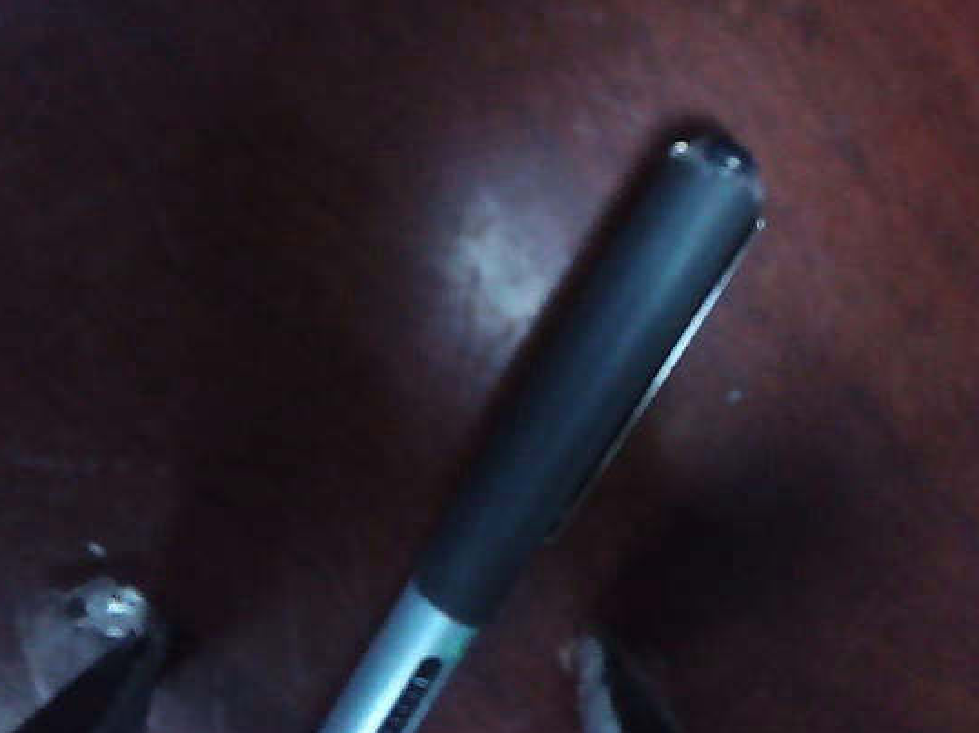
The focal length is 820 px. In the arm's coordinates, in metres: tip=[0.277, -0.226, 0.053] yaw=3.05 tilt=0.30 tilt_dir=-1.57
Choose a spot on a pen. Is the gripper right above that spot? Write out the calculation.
Pen: at (574, 444)
Spot straight below the gripper: (371, 623)
Error right in the image ≈ 0.024 m
Error up in the image ≈ 0.026 m
Image right, in the arm's axes = (cos(yaw), sin(yaw)) = (cos(3.05), sin(3.05)) = (-0.996, 0.091)
Image up, in the arm's axes = (-sin(yaw), cos(yaw)) = (-0.091, -0.996)
Move = error right × image right + error up × image up = 0.024 × (-0.996, 0.091) + 0.026 × (-0.091, -0.996) = (-0.026, -0.024) m
Goal = tip + move = (0.277, -0.226) + (-0.026, -0.024) = (0.251, -0.250) m
Length of the move = √((-0.026)² + (-0.024)²) = 0.035 m
Lined up (within 0.02 m)? 0.035 ≥ 0.02, so no
